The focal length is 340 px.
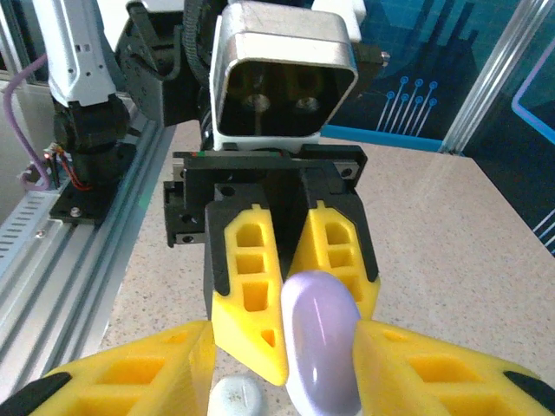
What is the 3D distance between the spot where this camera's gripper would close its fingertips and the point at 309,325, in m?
0.016

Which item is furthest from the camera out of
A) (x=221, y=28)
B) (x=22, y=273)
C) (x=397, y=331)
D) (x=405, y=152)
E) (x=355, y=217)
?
(x=405, y=152)

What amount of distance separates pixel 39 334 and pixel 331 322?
1.233 ft

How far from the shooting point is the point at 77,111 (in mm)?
415

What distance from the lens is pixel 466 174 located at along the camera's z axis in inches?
30.37

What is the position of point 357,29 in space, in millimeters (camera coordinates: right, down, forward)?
(29, -67, 123)

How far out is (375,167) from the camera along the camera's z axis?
0.720 metres

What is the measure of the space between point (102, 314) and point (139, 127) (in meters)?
0.410

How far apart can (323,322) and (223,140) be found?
0.095m

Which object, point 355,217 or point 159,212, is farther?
point 159,212

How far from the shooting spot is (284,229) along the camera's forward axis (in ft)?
0.591

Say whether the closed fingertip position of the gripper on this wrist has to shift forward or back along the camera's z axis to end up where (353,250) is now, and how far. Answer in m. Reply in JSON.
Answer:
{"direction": "forward", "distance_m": 0.047}

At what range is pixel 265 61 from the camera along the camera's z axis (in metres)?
0.097

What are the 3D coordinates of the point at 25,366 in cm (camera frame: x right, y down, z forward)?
(-24.7, 15.1, 32.8)

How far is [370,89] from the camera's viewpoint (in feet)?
2.617

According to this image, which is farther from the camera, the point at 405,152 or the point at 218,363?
the point at 405,152

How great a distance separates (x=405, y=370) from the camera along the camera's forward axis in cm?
6.4

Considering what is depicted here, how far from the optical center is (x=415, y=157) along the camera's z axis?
0.788m

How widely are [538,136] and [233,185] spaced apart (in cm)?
75.8

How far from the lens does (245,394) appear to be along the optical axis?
327 millimetres

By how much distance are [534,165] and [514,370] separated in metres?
0.769

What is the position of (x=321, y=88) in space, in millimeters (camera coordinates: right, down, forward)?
(14, -40, 111)

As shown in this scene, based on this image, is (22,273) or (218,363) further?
(22,273)

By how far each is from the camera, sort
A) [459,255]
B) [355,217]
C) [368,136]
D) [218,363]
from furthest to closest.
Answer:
[368,136] > [459,255] > [218,363] > [355,217]

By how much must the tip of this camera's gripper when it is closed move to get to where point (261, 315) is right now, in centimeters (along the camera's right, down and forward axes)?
(-0.7, 0.1, 2.5)

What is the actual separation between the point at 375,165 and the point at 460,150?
0.319 m

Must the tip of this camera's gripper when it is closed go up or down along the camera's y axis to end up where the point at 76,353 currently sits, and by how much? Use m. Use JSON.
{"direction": "down", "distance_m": 0.112}
